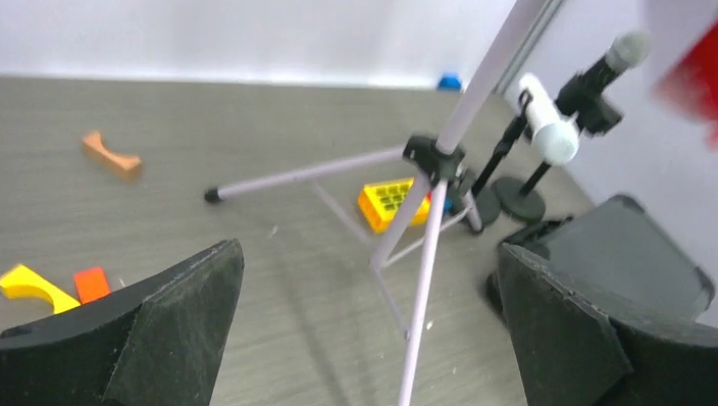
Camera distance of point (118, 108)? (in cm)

66.0 centimeters

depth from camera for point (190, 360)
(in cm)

10.9 centimeters

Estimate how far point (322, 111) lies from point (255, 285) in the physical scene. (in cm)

38.1 centimeters

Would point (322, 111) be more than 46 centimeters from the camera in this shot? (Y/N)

Y

